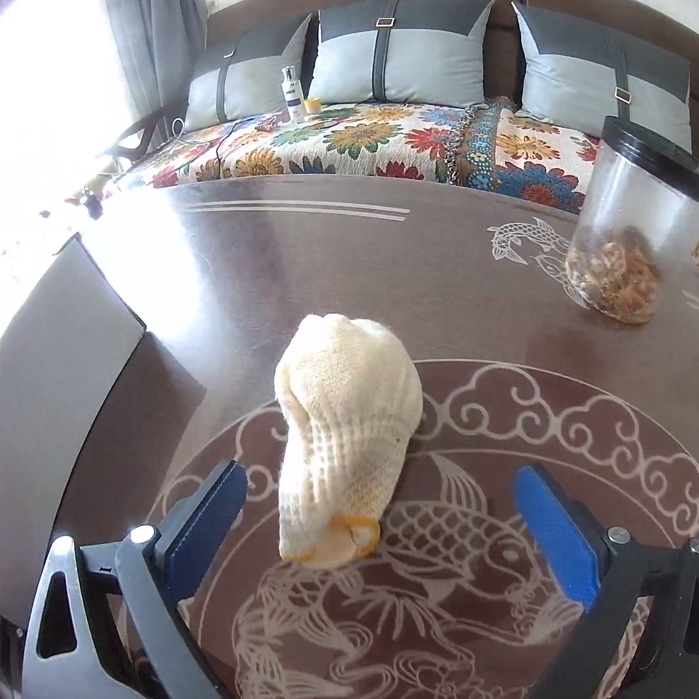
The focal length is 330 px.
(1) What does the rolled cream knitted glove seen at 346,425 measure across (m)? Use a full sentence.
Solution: The width across the rolled cream knitted glove seen at 346,425 works out to 0.049 metres.
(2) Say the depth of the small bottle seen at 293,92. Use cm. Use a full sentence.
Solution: The distance from the camera to the small bottle seen at 293,92 is 62.0 centimetres.
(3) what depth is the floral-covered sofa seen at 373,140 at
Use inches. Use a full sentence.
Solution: From the viewpoint of this photo, the floral-covered sofa seen at 373,140 is 21.0 inches away.
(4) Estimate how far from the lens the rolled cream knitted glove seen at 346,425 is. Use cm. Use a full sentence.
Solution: The rolled cream knitted glove seen at 346,425 sits 11.2 centimetres from the camera.
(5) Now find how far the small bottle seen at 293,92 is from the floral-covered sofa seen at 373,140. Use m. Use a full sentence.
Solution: Between the floral-covered sofa seen at 373,140 and the small bottle seen at 293,92, the distance is 0.362 metres.
